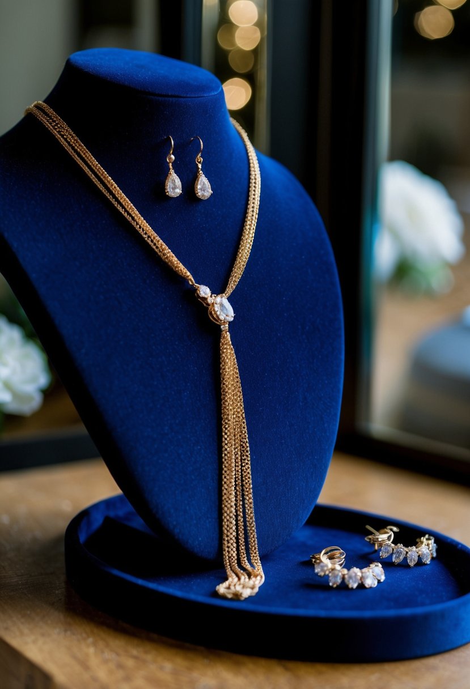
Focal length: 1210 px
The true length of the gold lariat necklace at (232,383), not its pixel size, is 307 mm.
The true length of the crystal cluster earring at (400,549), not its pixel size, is 44 mm.
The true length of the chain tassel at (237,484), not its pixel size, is 159 mm.
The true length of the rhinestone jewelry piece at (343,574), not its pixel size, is 43 mm.
